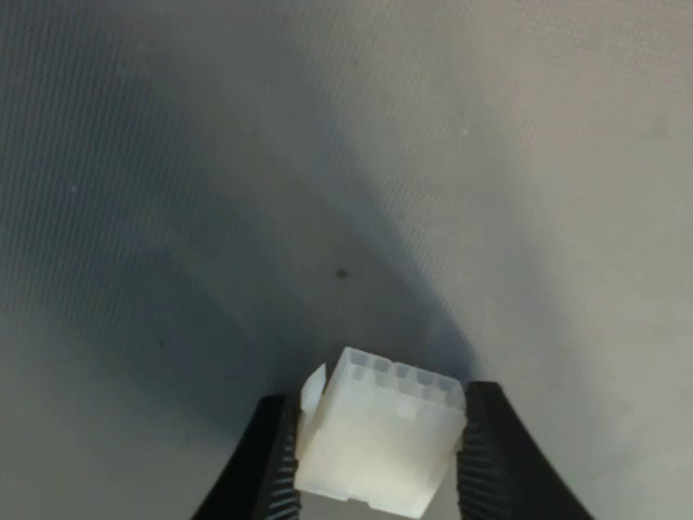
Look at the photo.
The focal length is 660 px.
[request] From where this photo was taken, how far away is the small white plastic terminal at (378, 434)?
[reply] 0.114 meters
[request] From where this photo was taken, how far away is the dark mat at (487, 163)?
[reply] 0.103 meters
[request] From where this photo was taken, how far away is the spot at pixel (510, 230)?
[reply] 0.109 meters
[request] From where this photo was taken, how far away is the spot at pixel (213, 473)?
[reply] 0.130 meters
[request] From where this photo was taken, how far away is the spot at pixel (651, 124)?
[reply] 0.102 meters
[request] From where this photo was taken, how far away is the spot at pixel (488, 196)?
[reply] 0.106 meters
